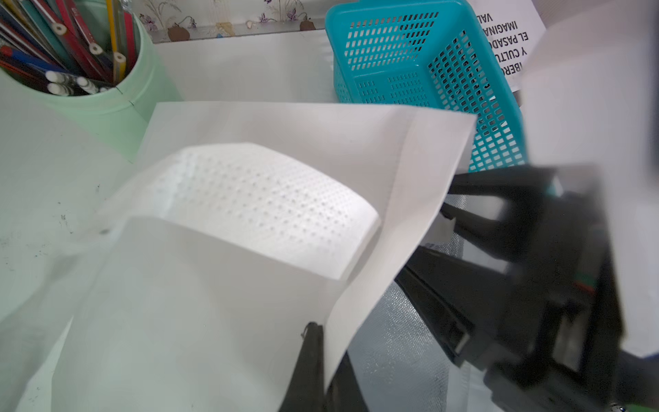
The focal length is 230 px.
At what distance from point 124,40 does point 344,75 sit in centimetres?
22.5

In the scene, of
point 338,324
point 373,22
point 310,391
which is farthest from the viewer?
point 373,22

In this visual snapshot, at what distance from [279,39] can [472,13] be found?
32.1cm

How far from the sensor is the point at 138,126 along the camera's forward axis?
0.230m

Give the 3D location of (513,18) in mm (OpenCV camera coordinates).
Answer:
(351, -322, 429)

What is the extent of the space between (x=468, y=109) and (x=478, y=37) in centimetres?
10.1

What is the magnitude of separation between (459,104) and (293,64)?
305mm

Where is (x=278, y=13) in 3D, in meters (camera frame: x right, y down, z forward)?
(-0.085, -0.325, 0.423)

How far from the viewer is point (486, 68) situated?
36.8 cm

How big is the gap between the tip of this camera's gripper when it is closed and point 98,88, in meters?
0.244

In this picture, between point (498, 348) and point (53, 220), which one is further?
point (53, 220)

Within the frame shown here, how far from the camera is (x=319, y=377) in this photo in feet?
0.221

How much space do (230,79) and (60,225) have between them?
289 mm

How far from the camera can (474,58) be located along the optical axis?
382mm

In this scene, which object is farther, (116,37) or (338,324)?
(116,37)

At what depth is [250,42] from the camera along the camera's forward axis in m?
0.391

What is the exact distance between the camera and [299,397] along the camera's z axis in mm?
60

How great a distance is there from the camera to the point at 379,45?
15.45 inches

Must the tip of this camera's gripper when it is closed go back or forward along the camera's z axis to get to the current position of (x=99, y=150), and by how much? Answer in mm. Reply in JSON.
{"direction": "forward", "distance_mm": 216}

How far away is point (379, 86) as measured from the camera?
0.435 meters

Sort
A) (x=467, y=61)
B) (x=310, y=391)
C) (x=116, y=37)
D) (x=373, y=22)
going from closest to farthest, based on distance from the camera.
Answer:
(x=310, y=391), (x=116, y=37), (x=373, y=22), (x=467, y=61)

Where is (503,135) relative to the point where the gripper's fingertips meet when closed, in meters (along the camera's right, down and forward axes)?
(0.282, -0.150, 0.270)

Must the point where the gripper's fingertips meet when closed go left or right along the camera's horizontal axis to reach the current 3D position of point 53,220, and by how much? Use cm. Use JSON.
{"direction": "left", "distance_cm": 33.7}

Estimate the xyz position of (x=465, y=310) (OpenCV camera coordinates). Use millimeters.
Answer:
(54, 39, 89)

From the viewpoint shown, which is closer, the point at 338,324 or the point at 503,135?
the point at 338,324

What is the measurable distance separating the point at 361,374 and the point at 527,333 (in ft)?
1.033

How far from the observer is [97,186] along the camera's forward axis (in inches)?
11.91
